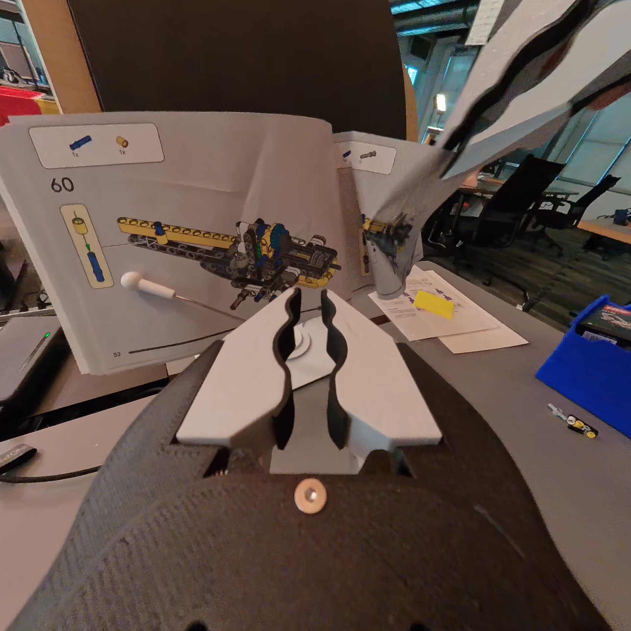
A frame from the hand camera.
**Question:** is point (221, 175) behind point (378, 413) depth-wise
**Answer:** Yes.

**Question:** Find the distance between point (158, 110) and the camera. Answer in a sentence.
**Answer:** In camera coordinates, point (158, 110) has a depth of 13.9 centimetres.

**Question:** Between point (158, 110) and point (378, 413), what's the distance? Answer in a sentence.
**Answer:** The straight-line distance between point (158, 110) and point (378, 413) is 18.0 centimetres.

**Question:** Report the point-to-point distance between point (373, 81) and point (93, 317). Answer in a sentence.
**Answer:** The Euclidean distance from point (373, 81) to point (93, 317) measures 30.2 centimetres.

